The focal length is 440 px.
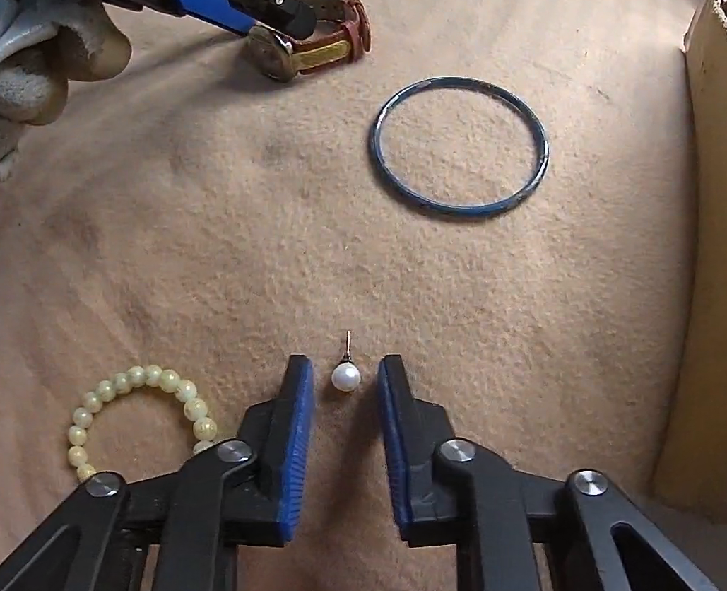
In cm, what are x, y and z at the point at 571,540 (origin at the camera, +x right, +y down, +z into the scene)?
(3.7, 4.4, 6.2)

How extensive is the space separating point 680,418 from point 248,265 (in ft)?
0.512

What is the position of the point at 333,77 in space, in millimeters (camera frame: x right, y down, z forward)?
(-13, -100, 182)

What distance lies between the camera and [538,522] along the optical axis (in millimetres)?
71

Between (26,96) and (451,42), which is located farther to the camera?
(451,42)

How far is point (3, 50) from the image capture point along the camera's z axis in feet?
0.255

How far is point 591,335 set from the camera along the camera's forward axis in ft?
0.424

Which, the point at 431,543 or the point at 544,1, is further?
the point at 544,1

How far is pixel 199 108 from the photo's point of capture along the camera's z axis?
18.4 centimetres

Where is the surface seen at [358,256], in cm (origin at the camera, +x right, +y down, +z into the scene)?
(-0.2, -1.3, 14.7)

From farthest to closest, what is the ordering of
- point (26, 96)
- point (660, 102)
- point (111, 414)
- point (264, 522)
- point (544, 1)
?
point (544, 1) → point (660, 102) → point (111, 414) → point (26, 96) → point (264, 522)

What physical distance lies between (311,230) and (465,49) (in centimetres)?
12.2

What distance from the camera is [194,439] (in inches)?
5.13

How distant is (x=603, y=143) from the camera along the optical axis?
0.513 feet

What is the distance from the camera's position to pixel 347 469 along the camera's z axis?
4.84 inches

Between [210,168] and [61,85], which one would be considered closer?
[61,85]

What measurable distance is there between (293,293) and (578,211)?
4.26 inches

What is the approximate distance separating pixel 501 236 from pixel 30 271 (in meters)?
0.205

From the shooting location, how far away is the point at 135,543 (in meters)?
0.064

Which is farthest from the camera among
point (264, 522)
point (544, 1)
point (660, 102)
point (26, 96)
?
point (544, 1)

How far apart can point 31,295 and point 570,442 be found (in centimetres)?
22.1

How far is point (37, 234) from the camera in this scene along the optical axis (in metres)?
0.168

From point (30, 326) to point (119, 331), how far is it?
0.054 m
